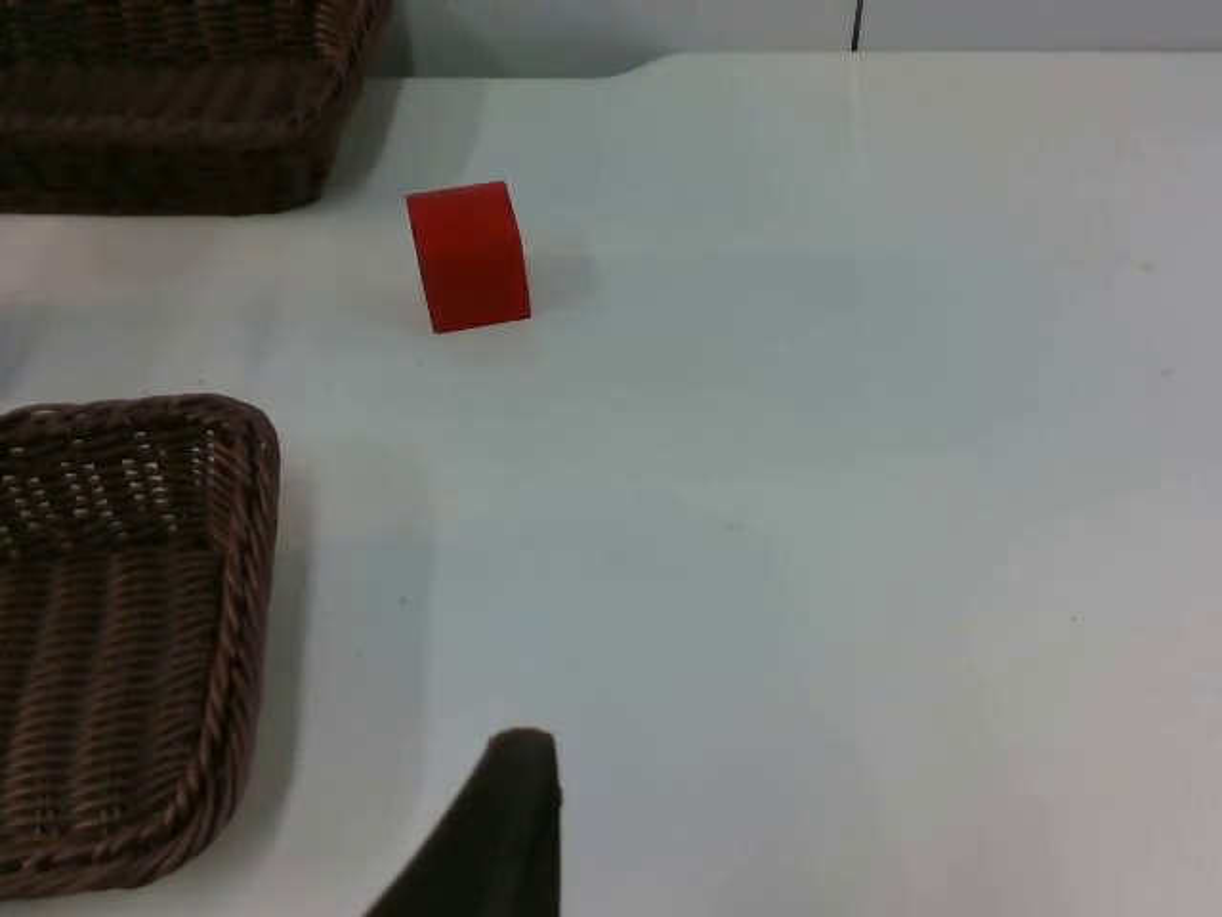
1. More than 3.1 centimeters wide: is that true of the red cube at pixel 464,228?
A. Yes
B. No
A
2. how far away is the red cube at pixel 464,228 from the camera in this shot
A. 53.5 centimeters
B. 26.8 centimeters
A
